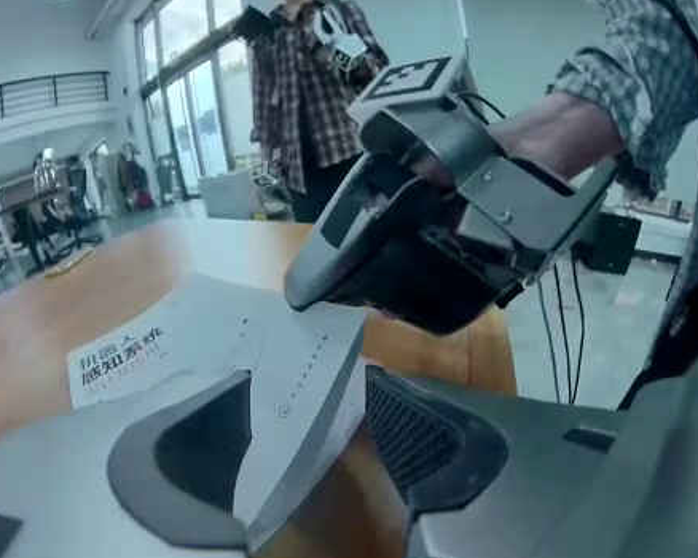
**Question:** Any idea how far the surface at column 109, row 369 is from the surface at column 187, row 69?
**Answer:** Close to 4.69 meters.

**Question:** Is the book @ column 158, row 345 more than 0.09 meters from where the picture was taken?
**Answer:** yes

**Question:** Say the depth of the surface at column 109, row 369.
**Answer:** About 0.15 meters from the camera.

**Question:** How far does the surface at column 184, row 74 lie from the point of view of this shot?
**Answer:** It's roughly 2.49 meters from the lens.

